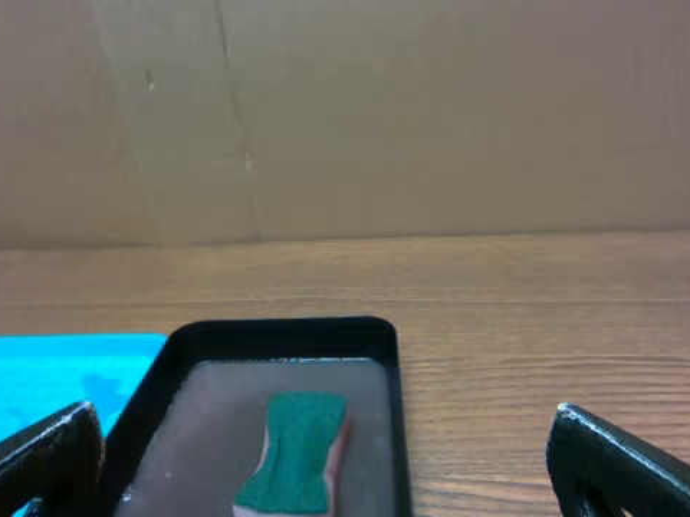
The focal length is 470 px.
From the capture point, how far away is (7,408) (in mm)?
365

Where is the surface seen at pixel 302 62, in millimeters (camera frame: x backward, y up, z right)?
(-528, 224, -49)

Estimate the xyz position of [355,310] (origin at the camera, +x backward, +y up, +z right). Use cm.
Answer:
(-47.4, -5.3, 1.0)

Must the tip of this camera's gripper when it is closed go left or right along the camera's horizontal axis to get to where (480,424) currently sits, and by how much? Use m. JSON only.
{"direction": "right", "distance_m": 0.100}

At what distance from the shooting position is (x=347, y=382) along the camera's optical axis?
374 mm

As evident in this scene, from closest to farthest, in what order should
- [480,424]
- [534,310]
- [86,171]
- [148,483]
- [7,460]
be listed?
1. [7,460]
2. [148,483]
3. [480,424]
4. [534,310]
5. [86,171]

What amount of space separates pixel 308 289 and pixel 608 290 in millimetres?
308

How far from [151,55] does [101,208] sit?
232 mm

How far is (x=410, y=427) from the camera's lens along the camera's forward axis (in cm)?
33.3

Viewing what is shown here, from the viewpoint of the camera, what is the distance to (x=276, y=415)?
312 mm

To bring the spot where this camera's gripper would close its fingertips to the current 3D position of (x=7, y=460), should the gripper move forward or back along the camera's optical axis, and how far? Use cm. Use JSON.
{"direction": "back", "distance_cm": 2.8}

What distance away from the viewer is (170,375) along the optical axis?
0.371 m

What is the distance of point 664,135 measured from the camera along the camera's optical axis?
541mm

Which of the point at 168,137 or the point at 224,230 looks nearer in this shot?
the point at 168,137

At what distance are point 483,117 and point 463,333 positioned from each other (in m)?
0.264

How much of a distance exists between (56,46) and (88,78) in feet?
0.155

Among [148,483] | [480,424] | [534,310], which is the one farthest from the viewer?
[534,310]

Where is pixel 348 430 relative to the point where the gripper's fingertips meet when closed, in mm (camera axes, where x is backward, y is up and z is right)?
(-223, -82, 7)

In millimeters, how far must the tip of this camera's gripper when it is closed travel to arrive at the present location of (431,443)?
251

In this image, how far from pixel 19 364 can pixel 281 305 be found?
0.252 metres

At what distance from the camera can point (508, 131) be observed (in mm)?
550

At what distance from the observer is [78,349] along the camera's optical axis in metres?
0.426

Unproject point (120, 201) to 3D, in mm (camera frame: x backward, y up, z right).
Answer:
(-633, 79, -314)

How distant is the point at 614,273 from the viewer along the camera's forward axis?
1.665 ft

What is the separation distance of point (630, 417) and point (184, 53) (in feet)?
1.821

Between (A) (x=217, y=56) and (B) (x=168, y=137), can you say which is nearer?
(A) (x=217, y=56)

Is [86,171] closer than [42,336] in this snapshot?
No
